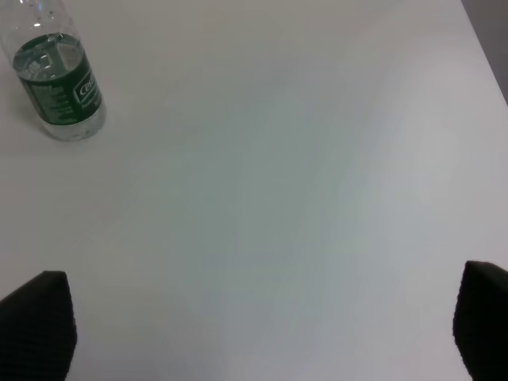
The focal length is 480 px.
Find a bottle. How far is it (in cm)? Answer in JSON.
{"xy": [60, 87], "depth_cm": 39.4}
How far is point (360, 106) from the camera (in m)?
0.474
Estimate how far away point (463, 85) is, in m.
0.494
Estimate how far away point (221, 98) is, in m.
0.479
